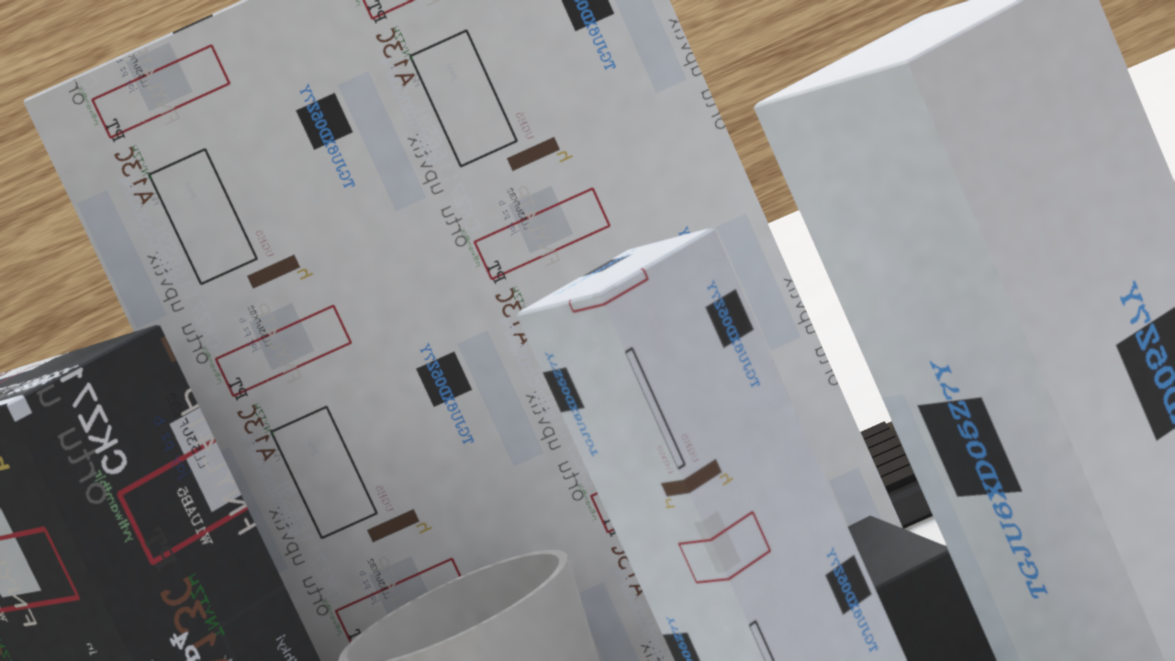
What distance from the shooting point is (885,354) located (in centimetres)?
81.6

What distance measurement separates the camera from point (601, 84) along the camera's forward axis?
3.132ft

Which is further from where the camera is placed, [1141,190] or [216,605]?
[216,605]

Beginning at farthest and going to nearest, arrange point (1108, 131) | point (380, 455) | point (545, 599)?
point (380, 455), point (545, 599), point (1108, 131)

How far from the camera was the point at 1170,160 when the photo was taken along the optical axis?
1627mm

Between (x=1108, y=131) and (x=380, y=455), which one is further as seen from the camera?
(x=380, y=455)

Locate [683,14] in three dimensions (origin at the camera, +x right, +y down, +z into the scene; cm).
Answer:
(12.5, -41.2, 370.9)

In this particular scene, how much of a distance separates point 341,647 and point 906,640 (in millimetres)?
224

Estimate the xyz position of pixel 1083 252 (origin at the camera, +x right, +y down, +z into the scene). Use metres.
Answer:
(0.135, -0.021, 0.777)

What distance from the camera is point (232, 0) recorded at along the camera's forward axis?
370.2 centimetres

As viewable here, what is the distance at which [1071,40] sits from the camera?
0.783 m

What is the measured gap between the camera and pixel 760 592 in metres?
0.735

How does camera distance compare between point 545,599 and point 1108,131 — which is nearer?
point 1108,131

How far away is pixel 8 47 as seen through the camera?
3709mm

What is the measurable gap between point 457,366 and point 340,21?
0.123 metres

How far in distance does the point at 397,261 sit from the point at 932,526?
0.875 ft

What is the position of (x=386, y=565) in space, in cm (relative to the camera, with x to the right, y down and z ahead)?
(-6.9, 8.0, 97.4)

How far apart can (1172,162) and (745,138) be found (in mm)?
2127

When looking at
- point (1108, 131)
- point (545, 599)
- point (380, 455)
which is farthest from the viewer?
point (380, 455)

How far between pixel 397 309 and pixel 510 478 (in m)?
0.070

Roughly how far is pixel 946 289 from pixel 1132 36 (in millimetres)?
3023

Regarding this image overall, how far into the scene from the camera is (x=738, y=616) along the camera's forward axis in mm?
733

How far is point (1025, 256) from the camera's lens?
76.7cm
